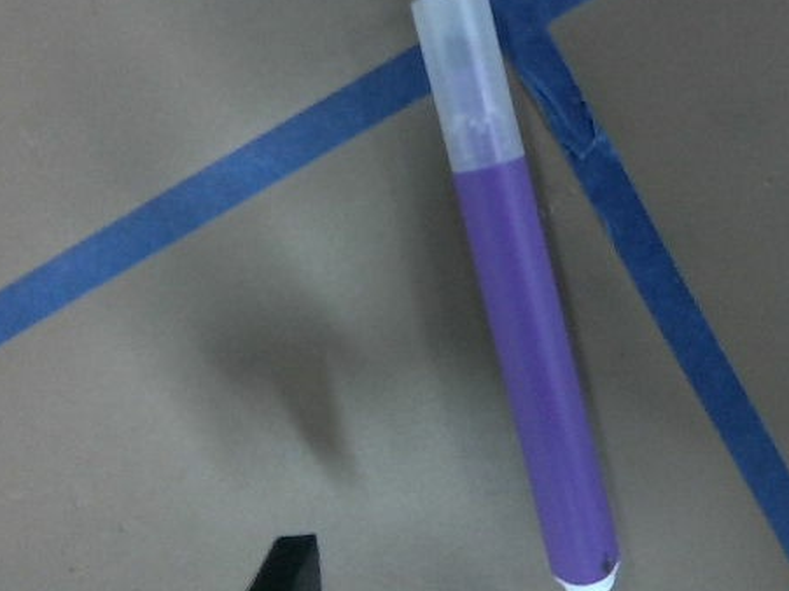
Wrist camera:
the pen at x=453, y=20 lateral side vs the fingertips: left
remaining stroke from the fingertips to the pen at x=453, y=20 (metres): 0.011
